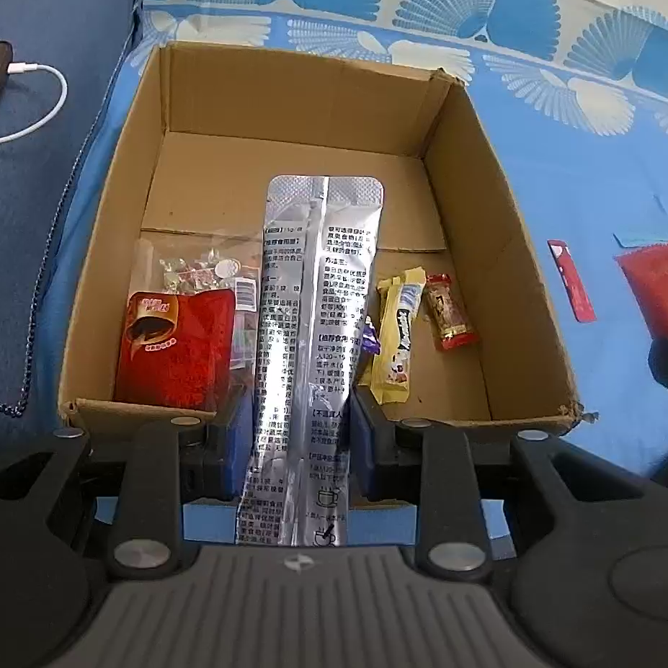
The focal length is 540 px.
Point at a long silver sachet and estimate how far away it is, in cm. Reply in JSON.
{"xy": [318, 320], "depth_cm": 15.7}
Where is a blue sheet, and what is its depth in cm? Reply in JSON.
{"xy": [642, 190], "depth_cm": 61.0}
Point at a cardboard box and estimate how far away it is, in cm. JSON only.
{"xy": [519, 291], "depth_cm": 34.4}
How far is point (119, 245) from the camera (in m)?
0.347
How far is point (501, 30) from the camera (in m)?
0.720
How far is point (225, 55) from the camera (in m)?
0.444
